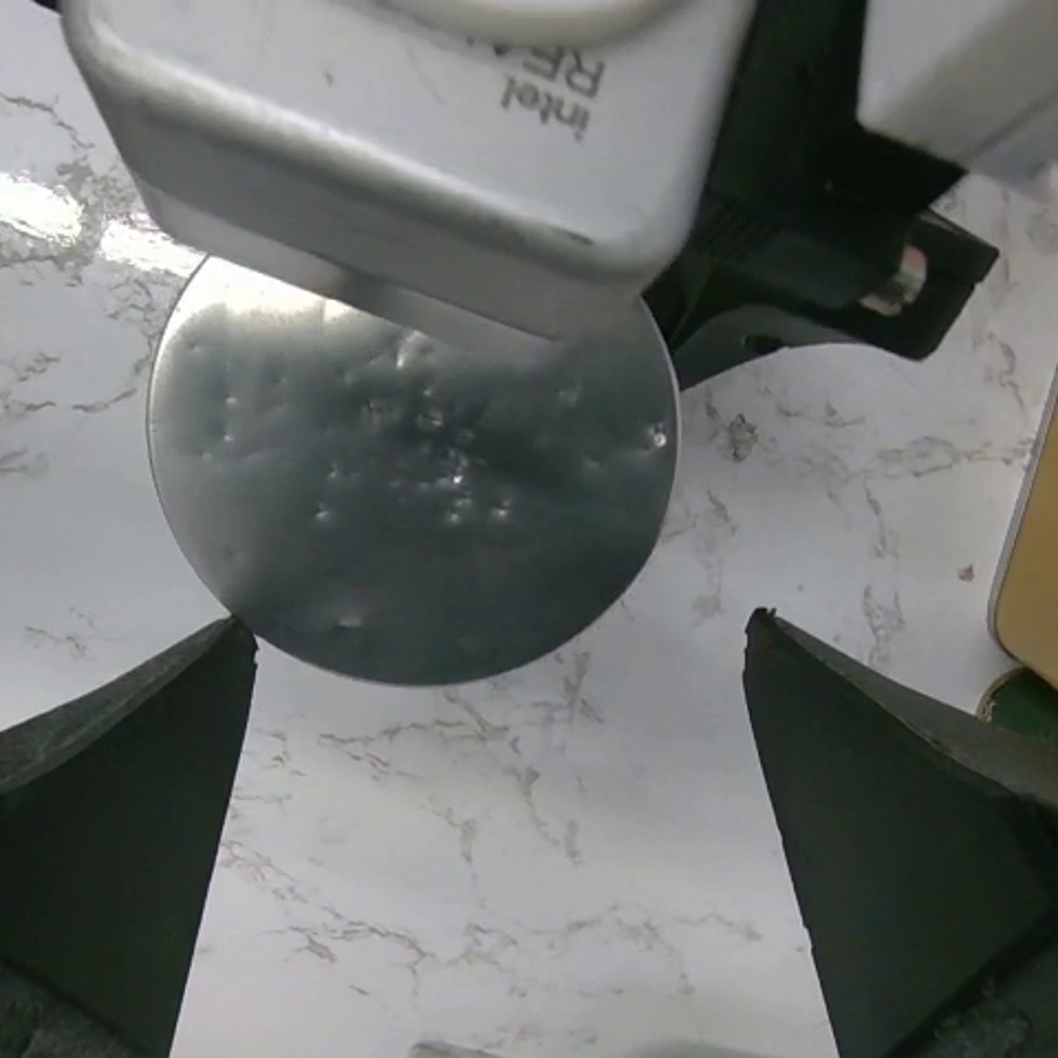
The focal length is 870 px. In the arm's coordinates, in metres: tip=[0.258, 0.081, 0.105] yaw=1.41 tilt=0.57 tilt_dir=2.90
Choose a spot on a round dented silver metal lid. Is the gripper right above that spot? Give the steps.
Round dented silver metal lid: pixel (415, 508)
Spot straight below the gripper: (496, 651)
Offset right in the picture ≈ -0.013 m
Offset up in the picture ≈ 0.027 m
Picture right, in the arm's axes = (cos(yaw), sin(yaw)) = (cos(1.41), sin(1.41)) = (0.160, 0.987)
Picture up, in the arm's axes = (-sin(yaw), cos(yaw)) = (-0.987, 0.160)
Move = offset right × picture right + offset up × picture up = -0.013 × (0.160, 0.987) + 0.027 × (-0.987, 0.160) = (-0.029, -0.009) m
Goal = tip + move = (0.258, 0.081) + (-0.029, -0.009) = (0.229, 0.072) m
Distance to move = √((-0.029)² + (-0.009)²) = 0.030 m
Lined up (within 0.02 m)? 0.030 ≥ 0.02, so no
